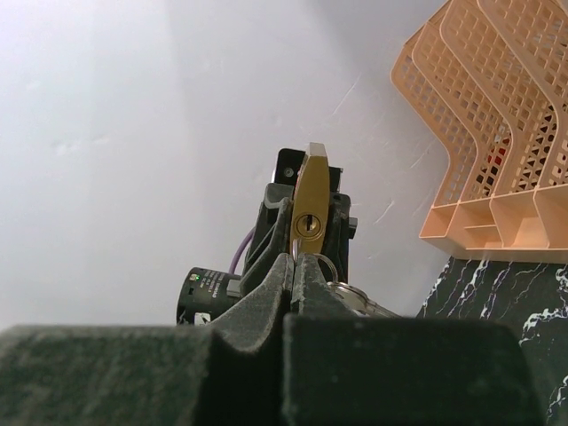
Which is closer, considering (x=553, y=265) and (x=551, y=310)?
(x=551, y=310)

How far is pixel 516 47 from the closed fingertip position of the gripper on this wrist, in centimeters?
49.7

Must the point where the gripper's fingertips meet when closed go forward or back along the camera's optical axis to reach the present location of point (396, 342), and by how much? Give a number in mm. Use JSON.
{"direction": "back", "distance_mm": 117}

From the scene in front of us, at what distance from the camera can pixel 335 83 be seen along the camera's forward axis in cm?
71.8

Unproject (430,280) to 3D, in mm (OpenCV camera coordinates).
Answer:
(301, 139, 762)

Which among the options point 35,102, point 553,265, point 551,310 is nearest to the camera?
point 551,310

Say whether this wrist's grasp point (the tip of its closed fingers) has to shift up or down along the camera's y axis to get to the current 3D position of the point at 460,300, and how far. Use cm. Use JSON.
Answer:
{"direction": "down", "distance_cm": 13.1}

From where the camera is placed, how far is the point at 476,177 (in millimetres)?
645

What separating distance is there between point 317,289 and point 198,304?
246 millimetres

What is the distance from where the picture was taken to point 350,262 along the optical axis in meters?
0.764

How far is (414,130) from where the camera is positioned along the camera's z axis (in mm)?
739

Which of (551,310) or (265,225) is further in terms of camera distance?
(551,310)

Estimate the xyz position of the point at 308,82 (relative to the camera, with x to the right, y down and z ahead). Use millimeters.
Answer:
(47, -241, 714)

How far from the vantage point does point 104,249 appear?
73.0 cm

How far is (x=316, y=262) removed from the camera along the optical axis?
13.1 centimetres

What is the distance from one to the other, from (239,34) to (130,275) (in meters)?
0.483

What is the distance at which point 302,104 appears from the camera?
28.30 inches

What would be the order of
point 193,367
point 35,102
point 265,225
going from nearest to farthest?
point 193,367
point 265,225
point 35,102

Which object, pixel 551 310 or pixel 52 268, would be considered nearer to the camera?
pixel 551 310

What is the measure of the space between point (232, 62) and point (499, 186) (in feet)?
1.630

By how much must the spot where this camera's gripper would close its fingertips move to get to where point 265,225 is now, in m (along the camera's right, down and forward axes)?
(-0.017, -0.010, 0.126)

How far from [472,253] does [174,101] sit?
0.583m

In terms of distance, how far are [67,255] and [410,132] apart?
2.231ft

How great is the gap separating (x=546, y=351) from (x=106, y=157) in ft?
2.422

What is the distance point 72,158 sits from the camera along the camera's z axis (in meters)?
0.706

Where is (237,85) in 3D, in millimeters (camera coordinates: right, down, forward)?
(-82, -231, 708)

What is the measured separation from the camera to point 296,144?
72.7cm
